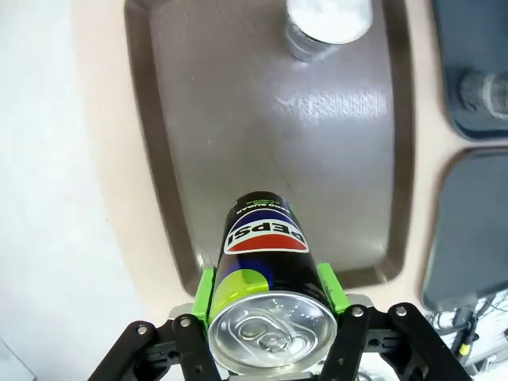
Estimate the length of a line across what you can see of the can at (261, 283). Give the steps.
True span ~ 4.5 cm
Endpoints: (214, 281), (321, 286)
Apparent span = sqrt((321 - 214)**2 + (286 - 281)**2) = 107 px
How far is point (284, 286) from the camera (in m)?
0.102
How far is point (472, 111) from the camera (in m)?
0.269
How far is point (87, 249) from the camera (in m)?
0.369
